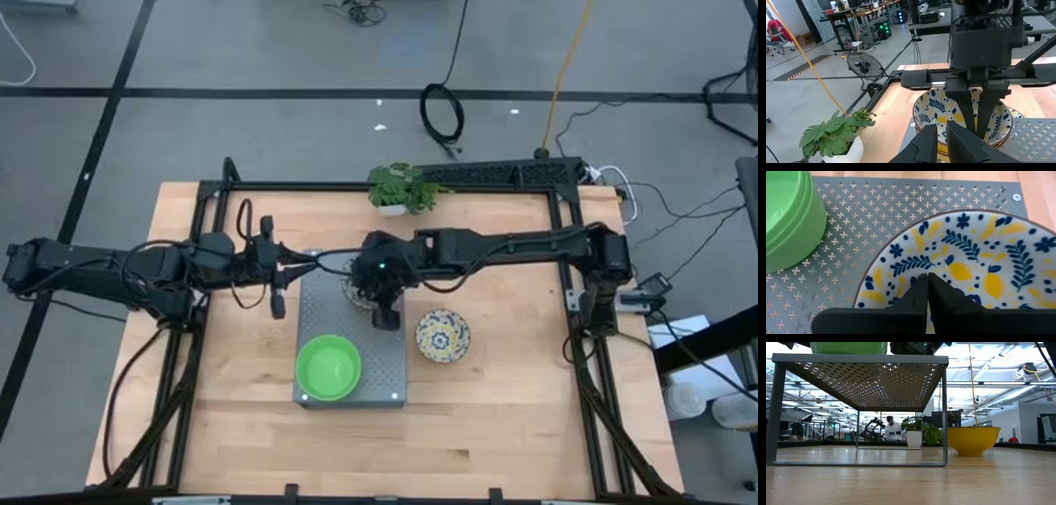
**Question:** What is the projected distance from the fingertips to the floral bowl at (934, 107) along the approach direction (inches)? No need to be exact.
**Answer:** 5 inches.

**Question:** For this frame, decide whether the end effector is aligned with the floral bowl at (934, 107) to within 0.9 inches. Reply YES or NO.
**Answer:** NO.

